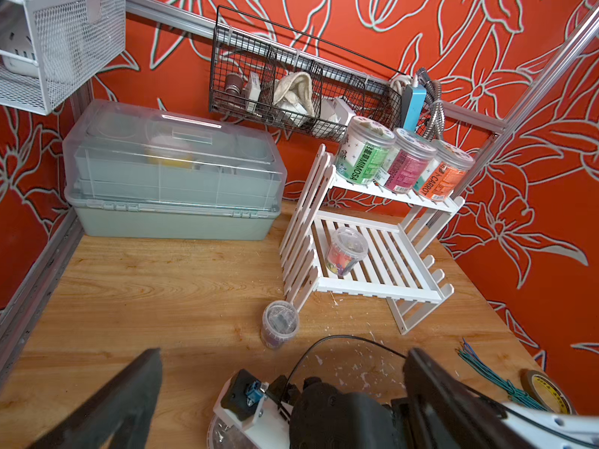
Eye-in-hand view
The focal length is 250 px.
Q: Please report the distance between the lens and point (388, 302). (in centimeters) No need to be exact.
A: 67
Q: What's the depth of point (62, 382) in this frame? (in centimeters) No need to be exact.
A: 34
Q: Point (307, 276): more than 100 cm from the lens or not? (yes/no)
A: no
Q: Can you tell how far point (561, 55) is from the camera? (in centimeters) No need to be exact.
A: 75
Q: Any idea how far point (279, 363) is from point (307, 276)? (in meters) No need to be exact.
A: 0.16
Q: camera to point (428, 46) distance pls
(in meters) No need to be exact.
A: 0.67
